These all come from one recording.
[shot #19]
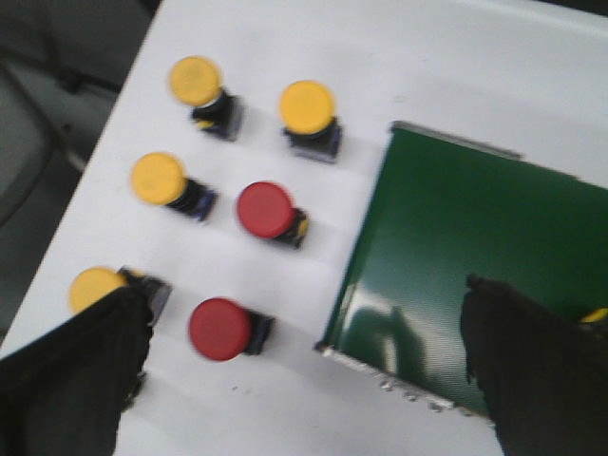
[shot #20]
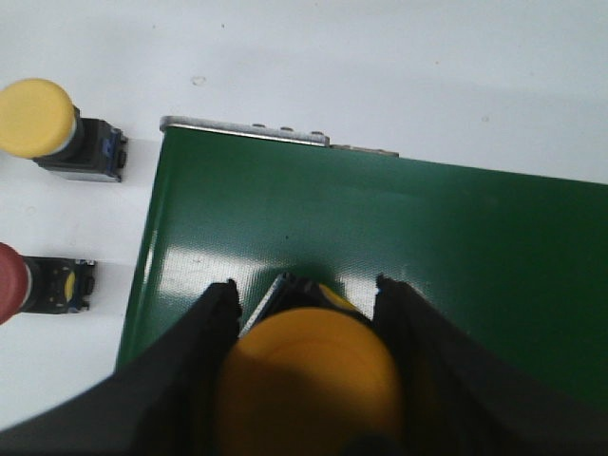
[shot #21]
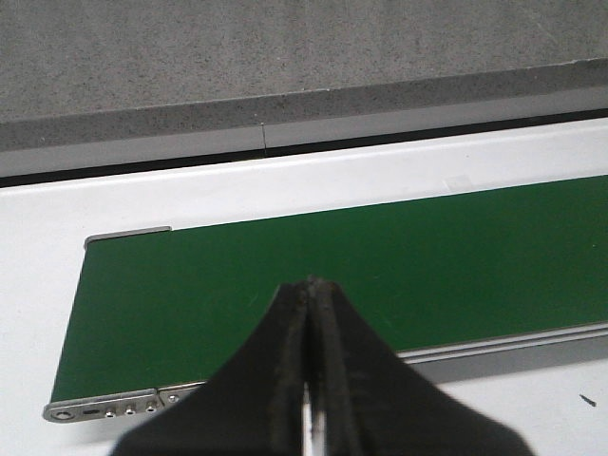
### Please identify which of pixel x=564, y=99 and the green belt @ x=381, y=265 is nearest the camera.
the green belt @ x=381, y=265

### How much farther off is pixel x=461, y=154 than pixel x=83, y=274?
7.4 inches

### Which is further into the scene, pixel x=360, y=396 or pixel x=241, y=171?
pixel x=241, y=171

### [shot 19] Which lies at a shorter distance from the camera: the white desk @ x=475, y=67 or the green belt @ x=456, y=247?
the green belt

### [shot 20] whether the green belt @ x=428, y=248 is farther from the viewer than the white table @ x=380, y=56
no

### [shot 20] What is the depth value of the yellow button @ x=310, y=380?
3.7 inches

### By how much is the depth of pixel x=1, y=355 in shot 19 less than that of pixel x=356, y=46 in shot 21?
9.1 inches

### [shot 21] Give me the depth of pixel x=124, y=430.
15.1 inches

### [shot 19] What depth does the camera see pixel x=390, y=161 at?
11.7 inches

